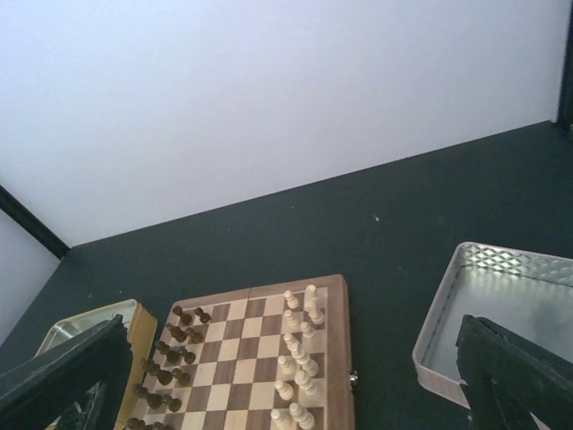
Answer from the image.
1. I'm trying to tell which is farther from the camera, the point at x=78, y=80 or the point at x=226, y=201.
point at x=226, y=201
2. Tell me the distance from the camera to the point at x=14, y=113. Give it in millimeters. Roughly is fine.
708
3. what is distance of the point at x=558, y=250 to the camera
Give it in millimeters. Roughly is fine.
424
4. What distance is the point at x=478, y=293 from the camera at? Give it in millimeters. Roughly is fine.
420
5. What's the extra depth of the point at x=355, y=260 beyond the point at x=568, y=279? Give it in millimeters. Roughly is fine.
159
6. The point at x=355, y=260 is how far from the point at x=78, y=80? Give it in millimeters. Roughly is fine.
600
